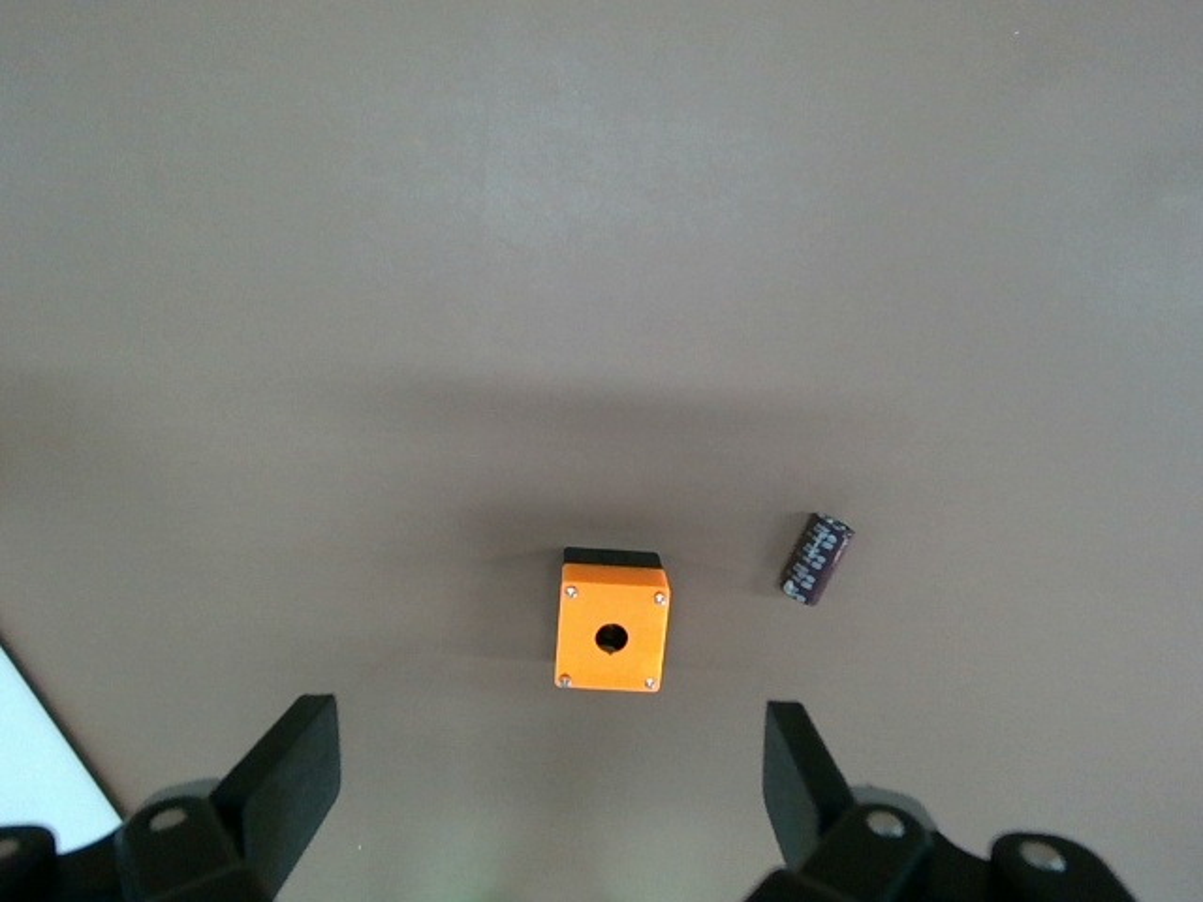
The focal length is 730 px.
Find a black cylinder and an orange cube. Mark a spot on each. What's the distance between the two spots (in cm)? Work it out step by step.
Black cylinder: at (816, 559), depth ≈ 52.0 cm
Orange cube: at (615, 632), depth ≈ 50.8 cm
Gap in the image plane ≈ 15.2 cm
Depth gap = 52.0 − 50.8 = 1.2 cm
Straight-line distance = √(gap in the image plane² + depth gap²) = √(15.2² + 1.2²) = 15.2 cm
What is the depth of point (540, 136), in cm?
46.1
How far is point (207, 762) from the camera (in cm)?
56.8
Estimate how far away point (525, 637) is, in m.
0.549
